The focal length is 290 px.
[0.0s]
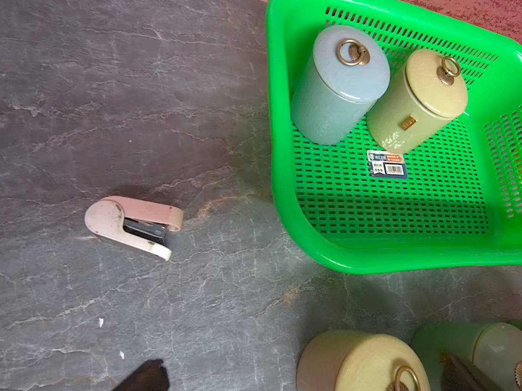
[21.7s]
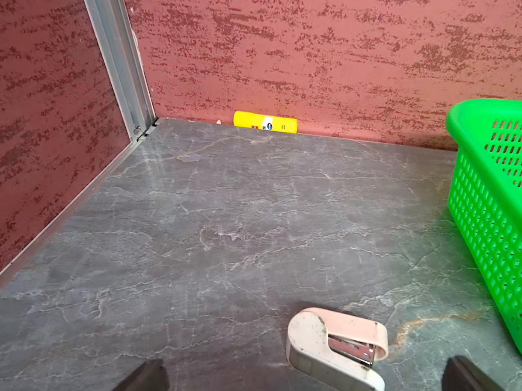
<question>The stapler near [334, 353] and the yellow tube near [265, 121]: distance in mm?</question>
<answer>340 millimetres</answer>
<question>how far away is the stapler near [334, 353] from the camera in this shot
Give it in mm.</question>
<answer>174 millimetres</answer>
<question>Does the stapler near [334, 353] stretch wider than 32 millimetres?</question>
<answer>yes</answer>
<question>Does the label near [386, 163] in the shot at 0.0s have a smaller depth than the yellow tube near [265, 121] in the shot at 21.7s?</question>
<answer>yes</answer>
